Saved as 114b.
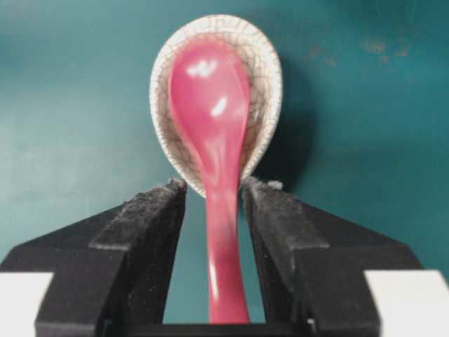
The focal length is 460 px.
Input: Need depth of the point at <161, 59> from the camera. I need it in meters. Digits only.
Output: 0.218
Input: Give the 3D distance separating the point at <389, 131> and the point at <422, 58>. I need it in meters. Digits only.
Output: 0.041
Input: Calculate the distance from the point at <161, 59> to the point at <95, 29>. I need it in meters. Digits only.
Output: 0.070
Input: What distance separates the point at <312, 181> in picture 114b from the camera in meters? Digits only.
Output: 0.221
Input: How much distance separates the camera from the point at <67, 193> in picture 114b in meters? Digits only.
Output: 0.243
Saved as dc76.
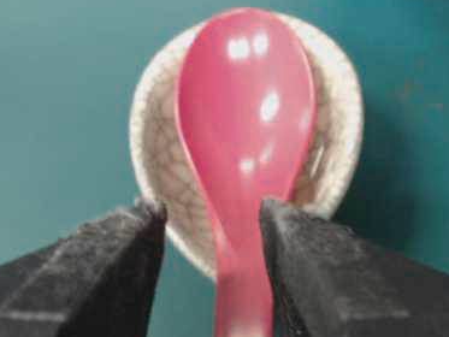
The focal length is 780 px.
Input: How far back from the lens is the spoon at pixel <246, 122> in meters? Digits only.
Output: 0.212
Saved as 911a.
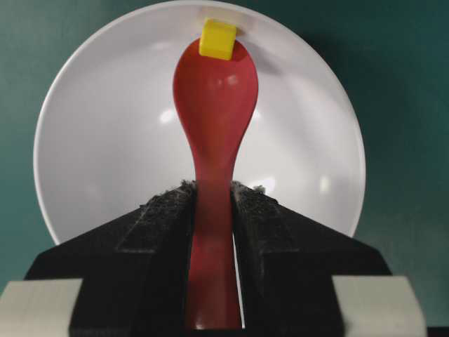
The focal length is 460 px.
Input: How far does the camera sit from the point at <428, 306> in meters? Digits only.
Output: 0.273
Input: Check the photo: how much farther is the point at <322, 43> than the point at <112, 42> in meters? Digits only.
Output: 0.041
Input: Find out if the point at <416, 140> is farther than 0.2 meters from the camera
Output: yep
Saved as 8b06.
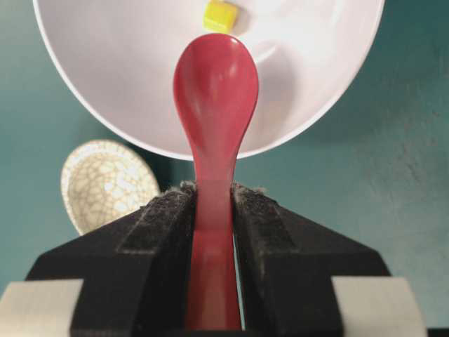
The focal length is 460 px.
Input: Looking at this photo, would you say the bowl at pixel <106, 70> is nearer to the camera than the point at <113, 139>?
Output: yep
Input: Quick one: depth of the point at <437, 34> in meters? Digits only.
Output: 0.237
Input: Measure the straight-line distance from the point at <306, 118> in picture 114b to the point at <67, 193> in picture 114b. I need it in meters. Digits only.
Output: 0.131
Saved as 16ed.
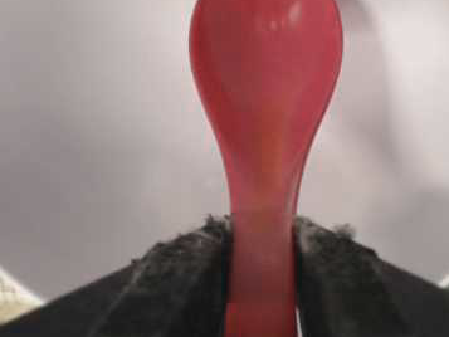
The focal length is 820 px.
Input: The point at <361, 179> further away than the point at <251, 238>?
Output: yep
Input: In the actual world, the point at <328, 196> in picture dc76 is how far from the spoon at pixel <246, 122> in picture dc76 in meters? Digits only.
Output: 0.033
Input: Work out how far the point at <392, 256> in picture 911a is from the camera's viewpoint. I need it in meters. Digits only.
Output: 0.269
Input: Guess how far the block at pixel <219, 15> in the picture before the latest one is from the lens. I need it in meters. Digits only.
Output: 0.223
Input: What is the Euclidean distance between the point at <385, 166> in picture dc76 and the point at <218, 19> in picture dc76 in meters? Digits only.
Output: 0.064
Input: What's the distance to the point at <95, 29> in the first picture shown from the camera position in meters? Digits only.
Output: 0.264
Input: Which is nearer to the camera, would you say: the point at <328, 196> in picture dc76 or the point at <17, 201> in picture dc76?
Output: point at <328, 196> in picture dc76
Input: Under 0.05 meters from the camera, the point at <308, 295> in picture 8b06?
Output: nope
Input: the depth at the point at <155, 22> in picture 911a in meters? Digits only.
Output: 0.205
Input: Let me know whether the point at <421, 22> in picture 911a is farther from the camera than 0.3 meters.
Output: nope
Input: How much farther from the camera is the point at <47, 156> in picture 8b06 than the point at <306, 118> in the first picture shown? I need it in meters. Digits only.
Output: 0.078
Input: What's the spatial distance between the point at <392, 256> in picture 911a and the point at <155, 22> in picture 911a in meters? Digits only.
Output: 0.187
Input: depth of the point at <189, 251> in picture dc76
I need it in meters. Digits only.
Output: 0.188
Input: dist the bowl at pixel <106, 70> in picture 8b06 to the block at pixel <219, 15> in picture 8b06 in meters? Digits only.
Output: 0.061
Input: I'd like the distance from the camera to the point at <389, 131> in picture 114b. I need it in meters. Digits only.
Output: 0.219
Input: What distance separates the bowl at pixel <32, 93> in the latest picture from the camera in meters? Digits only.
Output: 0.213
